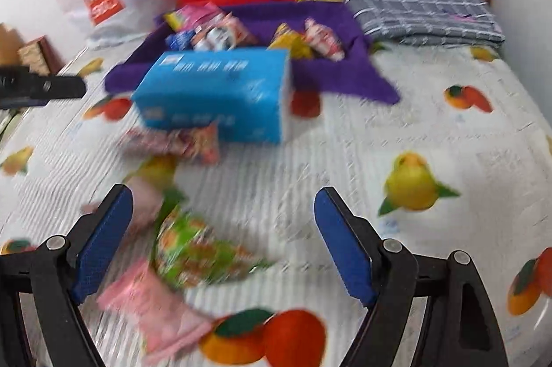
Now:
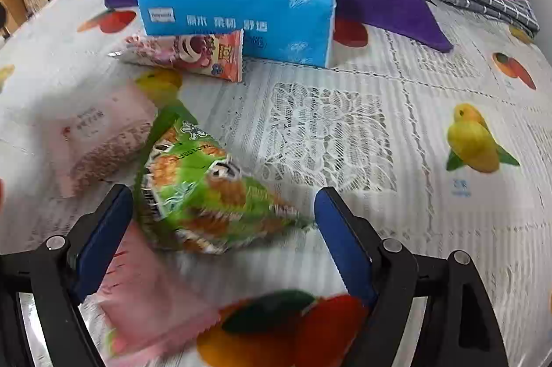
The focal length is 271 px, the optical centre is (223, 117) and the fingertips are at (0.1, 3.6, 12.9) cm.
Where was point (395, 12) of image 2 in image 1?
[345, 78]
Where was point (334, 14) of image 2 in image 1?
[286, 99]
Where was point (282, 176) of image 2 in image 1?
[247, 235]
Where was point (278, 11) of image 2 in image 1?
[240, 108]
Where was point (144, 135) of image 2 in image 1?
[153, 215]
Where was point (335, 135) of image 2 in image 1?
[287, 200]
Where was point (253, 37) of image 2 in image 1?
[225, 127]
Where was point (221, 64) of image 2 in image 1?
[203, 151]
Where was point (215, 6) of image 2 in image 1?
[194, 106]
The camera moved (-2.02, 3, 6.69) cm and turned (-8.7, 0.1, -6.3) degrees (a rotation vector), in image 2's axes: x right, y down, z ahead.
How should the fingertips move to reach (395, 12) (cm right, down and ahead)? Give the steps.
Match in image 1: (345, 78)
Lens distortion: too large to triangulate
Estimated depth ≈ 20.3 cm
Right of the camera ≈ 16.2 cm
Down from the camera ≈ -9.9 cm
Offset = (right, down, depth) - fingertips = (16.2, -9.9, 20.3) - (0.1, 3.6, 12.9) = (16.1, -13.5, 7.4) cm
Between the fingers? no
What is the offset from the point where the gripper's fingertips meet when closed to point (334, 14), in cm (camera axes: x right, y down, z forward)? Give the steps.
Match in image 1: (286, 99)
Lens distortion: too large to triangulate
Estimated depth ≈ 15.9 cm
Right of the camera ≈ 7.3 cm
Down from the camera ≈ -6.8 cm
Offset = (right, down, depth) - fingertips = (7.3, -6.8, 15.9) - (0.1, 3.6, 12.9) = (7.2, -10.4, 3.0) cm
Between the fingers? no
